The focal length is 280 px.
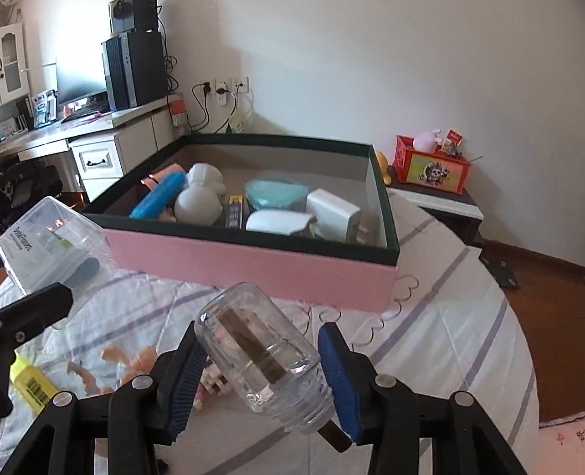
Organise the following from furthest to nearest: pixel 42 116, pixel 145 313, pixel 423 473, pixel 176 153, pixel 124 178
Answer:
pixel 42 116, pixel 176 153, pixel 124 178, pixel 145 313, pixel 423 473

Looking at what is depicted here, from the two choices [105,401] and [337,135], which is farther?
[337,135]

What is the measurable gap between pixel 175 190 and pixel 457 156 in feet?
4.244

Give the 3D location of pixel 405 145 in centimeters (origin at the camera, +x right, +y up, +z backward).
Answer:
(53.8, 43.7, -119.8)

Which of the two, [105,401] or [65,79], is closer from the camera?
[105,401]

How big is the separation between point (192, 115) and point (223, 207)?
49.80 inches

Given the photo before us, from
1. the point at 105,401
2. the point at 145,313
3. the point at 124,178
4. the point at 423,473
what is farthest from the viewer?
the point at 124,178

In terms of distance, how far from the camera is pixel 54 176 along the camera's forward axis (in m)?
1.287

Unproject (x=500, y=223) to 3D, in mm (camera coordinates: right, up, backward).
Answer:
(1279, 113, -1366)

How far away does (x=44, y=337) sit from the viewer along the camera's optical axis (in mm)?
154

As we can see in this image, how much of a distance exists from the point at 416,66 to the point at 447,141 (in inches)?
15.03

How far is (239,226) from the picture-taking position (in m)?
0.252

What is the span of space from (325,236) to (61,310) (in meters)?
0.220

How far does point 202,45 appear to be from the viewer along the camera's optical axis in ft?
3.618

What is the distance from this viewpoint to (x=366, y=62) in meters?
1.070

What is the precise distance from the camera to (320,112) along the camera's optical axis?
1247 millimetres

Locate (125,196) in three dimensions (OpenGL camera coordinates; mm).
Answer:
(-184, 49, -270)

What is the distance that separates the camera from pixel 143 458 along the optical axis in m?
0.038

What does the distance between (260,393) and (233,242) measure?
0.395ft

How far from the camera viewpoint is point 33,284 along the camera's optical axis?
0.088 m

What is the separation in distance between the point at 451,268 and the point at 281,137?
0.272 metres

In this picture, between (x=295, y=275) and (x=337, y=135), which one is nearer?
(x=295, y=275)

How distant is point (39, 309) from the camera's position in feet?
0.266
